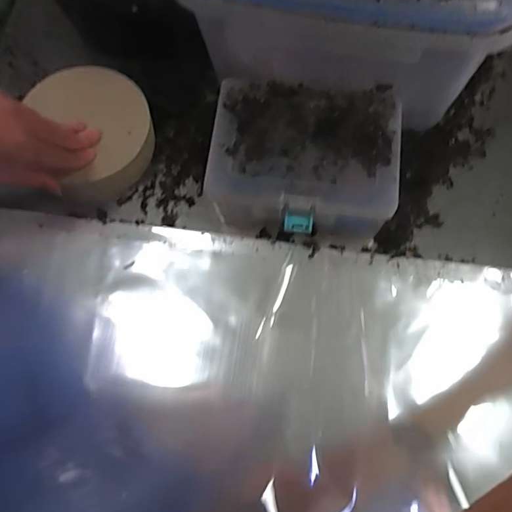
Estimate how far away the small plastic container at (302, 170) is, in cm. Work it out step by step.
Edge pixels: (206, 164), (400, 163)
Actual size ≈ 19.7 cm
Size in the image = √((400 − 206)² + (164 − 163)²) = 194 px
Focal length ≈ 390 px
Distance = focal length × actual size ÷ size in the image = 390 × 19.7 ÷ 194 = 39.6 cm
